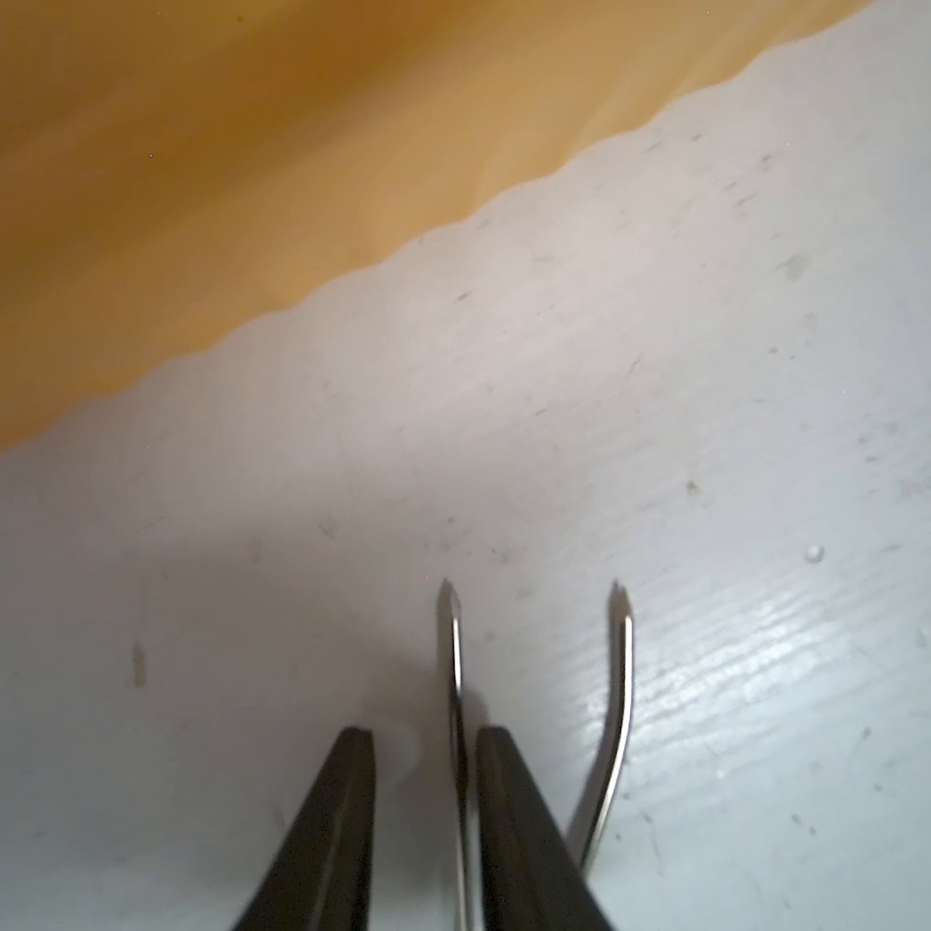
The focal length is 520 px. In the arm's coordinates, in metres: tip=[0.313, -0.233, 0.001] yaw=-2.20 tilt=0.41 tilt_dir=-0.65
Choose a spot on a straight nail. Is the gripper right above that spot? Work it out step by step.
Straight nail: at (454, 661)
Going straight down, the gripper lands at: (429, 751)
Error right in the image ≈ 0.004 m
Error up in the image ≈ 0.018 m
Image right, in the arm's axes = (cos(yaw), sin(yaw)) = (cos(-2.20), sin(-2.20)) = (-0.589, -0.808)
Image up, in the arm's axes = (-sin(yaw), cos(yaw)) = (0.808, -0.589)
Move = error right × image right + error up × image up = 0.004 × (-0.589, -0.808) + 0.018 × (0.808, -0.589) = (0.012, -0.014) m
Goal = tip + move = (0.313, -0.233) + (0.012, -0.014) = (0.325, -0.247) m
Distance to move = √(0.012² + (-0.014)²) = 0.018 m
Lined up (within 0.02 m)? 0.018 < 0.02, so yes
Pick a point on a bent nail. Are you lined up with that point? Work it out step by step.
Bent nail: at (619, 710)
Going straight down, the gripper lands at: (429, 751)
Error right in the image ≈ 0.032 m
Error up in the image ≈ 0.010 m
Image right, in the arm's axes = (cos(yaw), sin(yaw)) = (cos(-2.20), sin(-2.20)) = (-0.589, -0.808)
Image up, in the arm's axes = (-sin(yaw), cos(yaw)) = (0.808, -0.589)
Move = error right × image right + error up × image up = 0.032 × (-0.589, -0.808) + 0.010 × (0.808, -0.589) = (-0.011, -0.032) m
Goal = tip + move = (0.313, -0.233) + (-0.011, -0.032) = (0.302, -0.265) m
Distance to move = √((-0.011)² + (-0.032)²) = 0.034 m
Lined up (within 0.02 m)? 0.034 ≥ 0.02, so no
